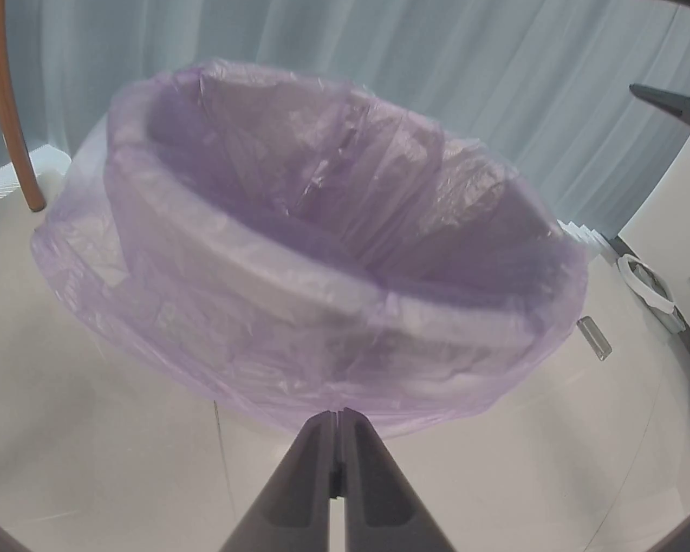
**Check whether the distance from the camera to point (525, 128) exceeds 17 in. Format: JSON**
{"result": true}

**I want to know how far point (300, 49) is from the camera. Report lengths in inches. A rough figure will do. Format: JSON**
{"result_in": 15}

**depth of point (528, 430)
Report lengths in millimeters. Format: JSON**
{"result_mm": 325}

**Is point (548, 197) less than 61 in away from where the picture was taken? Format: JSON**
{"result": true}

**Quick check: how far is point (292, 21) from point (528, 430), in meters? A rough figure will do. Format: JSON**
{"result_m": 0.72}

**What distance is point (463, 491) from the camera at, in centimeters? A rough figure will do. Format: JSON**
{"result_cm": 25}

